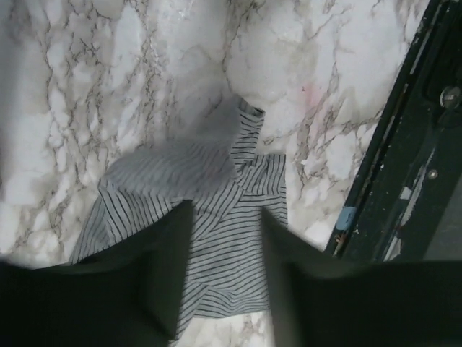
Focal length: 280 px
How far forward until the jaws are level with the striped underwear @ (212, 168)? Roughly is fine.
About 12 centimetres, forward only.
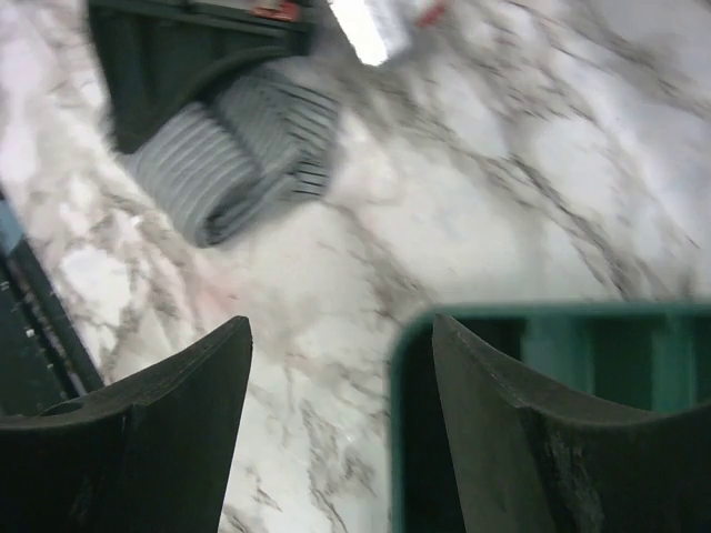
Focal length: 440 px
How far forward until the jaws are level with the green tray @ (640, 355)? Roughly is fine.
About 5 centimetres, forward only.
